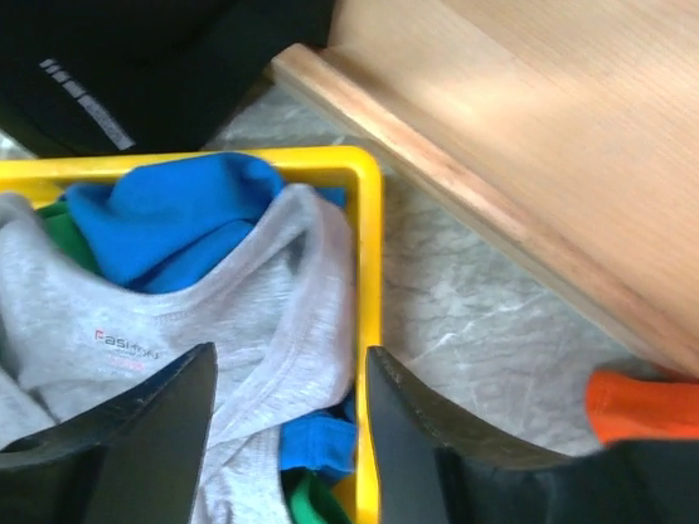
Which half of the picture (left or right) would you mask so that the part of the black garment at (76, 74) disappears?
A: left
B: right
A
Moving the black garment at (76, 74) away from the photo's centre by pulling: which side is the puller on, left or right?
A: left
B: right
A
